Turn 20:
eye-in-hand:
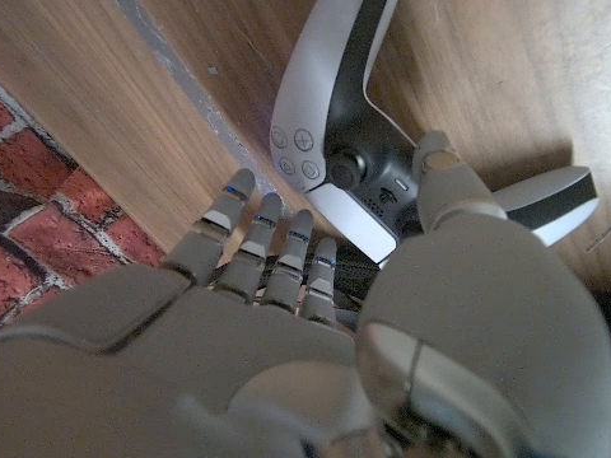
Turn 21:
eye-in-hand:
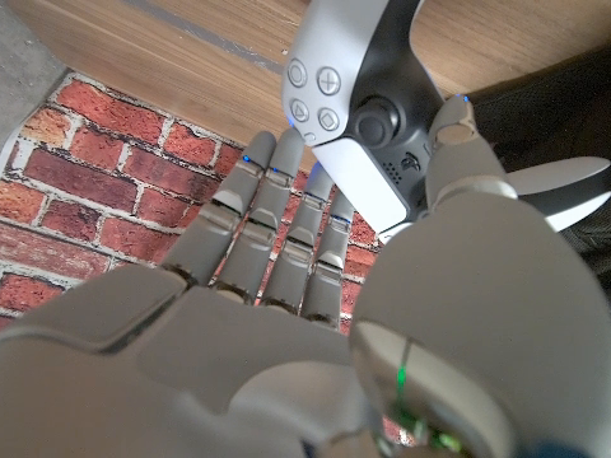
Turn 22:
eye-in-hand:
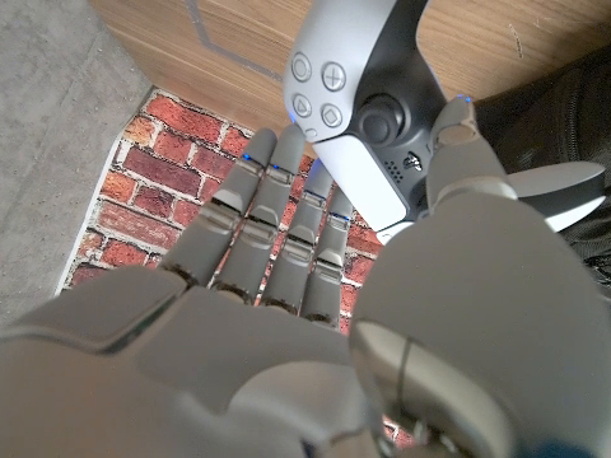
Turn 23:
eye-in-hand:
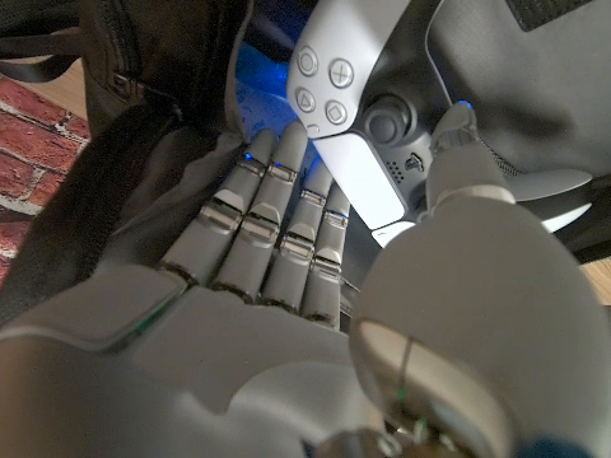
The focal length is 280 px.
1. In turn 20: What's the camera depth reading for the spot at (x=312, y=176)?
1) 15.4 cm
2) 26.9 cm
1
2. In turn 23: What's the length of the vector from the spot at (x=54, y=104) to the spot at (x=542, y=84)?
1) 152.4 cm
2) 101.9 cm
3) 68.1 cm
3
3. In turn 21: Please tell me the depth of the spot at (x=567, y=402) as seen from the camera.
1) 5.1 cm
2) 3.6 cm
2
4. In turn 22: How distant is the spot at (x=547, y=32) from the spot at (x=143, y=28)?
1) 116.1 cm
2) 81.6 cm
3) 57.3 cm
3
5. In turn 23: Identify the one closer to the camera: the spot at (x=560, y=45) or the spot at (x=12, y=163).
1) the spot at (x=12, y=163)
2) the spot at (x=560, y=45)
2
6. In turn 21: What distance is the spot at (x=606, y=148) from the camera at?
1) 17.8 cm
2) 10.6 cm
1
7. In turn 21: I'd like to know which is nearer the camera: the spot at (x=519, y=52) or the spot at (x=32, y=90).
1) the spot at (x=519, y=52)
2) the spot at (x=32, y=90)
1
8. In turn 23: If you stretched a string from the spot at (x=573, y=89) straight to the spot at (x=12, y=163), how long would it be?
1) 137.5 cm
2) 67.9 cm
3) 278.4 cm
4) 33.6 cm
2
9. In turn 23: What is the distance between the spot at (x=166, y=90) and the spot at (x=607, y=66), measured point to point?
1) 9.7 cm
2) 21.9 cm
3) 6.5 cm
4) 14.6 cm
2
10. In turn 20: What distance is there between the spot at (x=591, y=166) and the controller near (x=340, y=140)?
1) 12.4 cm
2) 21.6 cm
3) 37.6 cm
1
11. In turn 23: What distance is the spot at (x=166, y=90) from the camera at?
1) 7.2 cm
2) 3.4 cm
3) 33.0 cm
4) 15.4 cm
4
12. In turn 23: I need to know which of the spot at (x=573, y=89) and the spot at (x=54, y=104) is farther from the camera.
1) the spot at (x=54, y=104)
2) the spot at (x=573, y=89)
1
